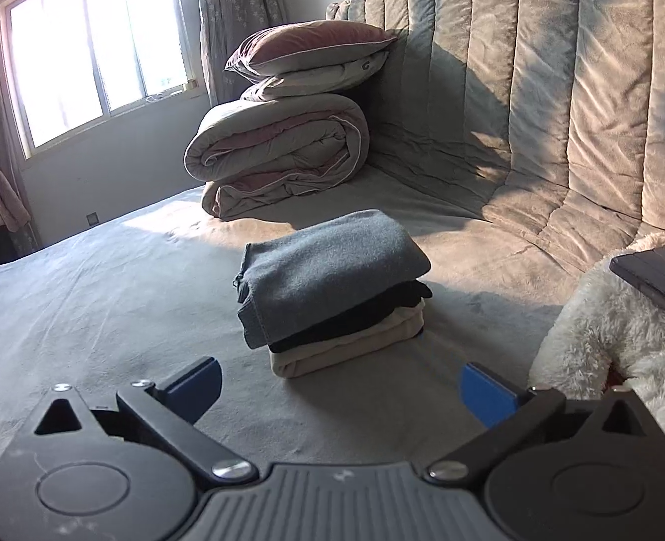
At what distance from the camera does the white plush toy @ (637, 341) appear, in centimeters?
24 cm.
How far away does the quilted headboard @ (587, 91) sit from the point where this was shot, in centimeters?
39 cm.
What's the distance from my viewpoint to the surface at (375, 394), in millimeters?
372 mm.
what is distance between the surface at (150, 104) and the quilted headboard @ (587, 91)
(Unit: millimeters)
2475 mm.
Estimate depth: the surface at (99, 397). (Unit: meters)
0.43 m.
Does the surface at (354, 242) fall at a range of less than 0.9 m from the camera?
Yes.
